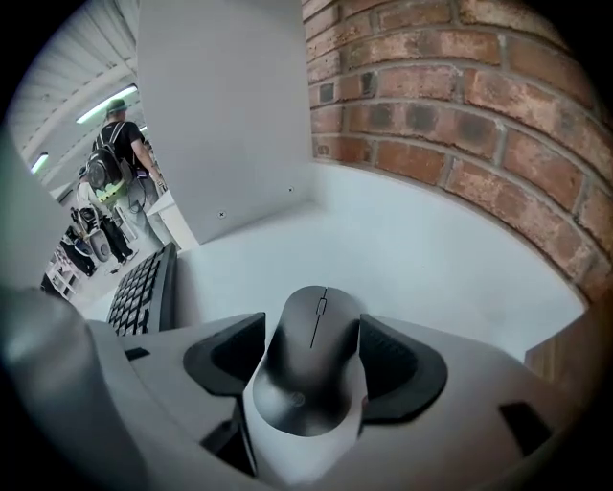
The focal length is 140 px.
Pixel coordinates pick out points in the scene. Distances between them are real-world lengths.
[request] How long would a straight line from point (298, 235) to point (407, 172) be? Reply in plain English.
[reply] Approximately 7.7 inches.
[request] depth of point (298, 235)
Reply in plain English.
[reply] I'd estimate 8.2 inches.
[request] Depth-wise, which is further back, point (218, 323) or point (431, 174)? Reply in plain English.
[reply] Point (431, 174) is the farther one.
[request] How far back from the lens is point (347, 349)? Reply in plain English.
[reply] Looks like 3.6 inches.
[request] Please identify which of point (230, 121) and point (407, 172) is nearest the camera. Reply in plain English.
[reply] The closer one is point (230, 121).
